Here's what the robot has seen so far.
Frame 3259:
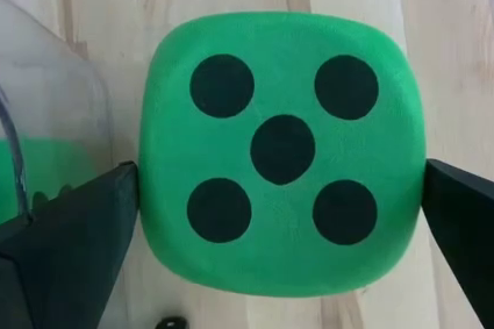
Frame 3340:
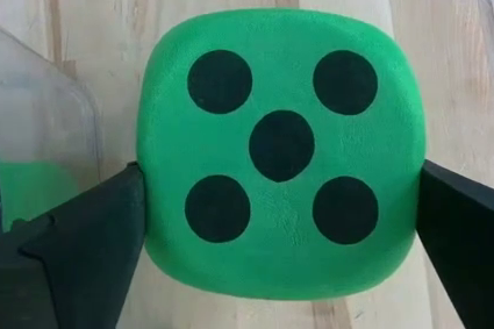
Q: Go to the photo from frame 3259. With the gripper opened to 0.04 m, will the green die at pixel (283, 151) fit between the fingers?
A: No
